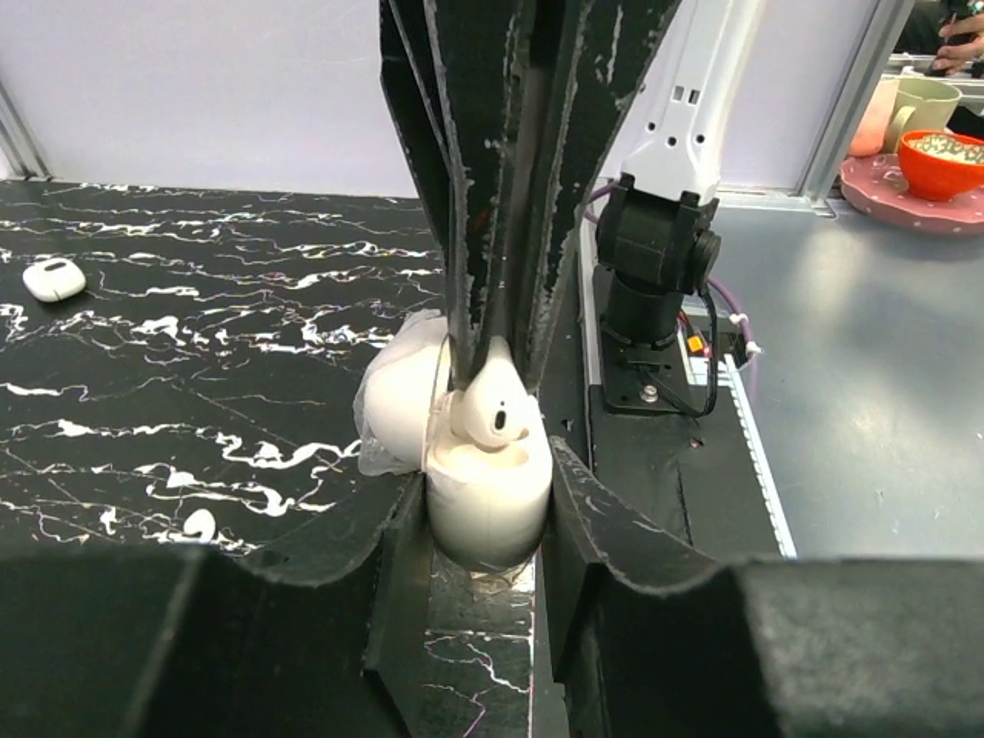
the mug at (927, 100) / the earbud at (489, 408) distance: 0.923 meters
the earbud span across: 0.012 meters
closer to viewer the mug at (927, 100) vs the earbud: the earbud
